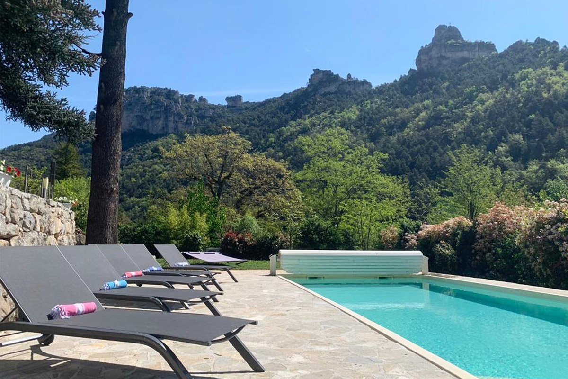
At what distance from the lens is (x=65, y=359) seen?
3387 millimetres

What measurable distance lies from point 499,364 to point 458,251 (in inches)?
346

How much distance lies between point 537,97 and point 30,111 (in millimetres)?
38695

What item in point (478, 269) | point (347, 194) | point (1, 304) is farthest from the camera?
point (347, 194)

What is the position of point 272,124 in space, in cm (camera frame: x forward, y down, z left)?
(4438, -673, 116)

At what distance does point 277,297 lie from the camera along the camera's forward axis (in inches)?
286

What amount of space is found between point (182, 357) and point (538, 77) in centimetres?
4454

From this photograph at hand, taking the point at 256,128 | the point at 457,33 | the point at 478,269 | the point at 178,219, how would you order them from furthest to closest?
the point at 457,33
the point at 256,128
the point at 178,219
the point at 478,269

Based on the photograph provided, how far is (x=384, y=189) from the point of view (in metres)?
22.2

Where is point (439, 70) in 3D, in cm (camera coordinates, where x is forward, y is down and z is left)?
(5478, -1531, -2006)

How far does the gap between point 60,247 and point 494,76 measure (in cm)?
4851

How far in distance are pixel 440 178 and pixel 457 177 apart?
10093 mm

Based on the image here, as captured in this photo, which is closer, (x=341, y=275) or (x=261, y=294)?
(x=261, y=294)

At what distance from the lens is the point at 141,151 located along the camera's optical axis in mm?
41250

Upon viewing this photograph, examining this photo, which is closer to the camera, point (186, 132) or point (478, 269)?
point (478, 269)

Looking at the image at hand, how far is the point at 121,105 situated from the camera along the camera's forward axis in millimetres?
7895

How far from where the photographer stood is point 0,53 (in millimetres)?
6180

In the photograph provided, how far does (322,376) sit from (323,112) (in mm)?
44455

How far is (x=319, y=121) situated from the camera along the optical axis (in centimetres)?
4259

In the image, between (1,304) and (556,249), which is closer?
(1,304)

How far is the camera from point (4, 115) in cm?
668

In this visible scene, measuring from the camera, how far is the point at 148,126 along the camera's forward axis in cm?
4903

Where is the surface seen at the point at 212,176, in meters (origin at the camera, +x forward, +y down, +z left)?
(25.03, -0.77, 4.19)
